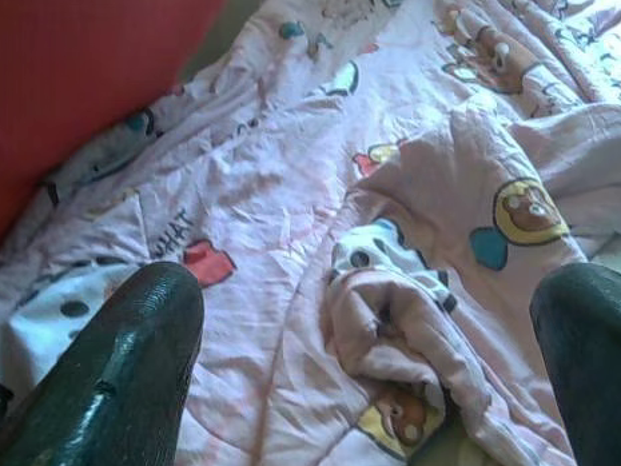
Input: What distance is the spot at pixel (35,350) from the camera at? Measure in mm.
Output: Approximately 374 millimetres.
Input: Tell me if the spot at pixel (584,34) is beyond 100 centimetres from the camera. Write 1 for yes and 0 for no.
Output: 0
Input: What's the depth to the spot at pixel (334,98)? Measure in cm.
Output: Approximately 65.5 centimetres.
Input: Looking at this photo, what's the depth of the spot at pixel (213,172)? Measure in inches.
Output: Approximately 20.8 inches.
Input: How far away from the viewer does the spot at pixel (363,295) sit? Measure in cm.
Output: Approximately 34.2 centimetres.
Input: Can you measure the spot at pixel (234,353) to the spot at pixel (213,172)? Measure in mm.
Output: Approximately 204 millimetres.
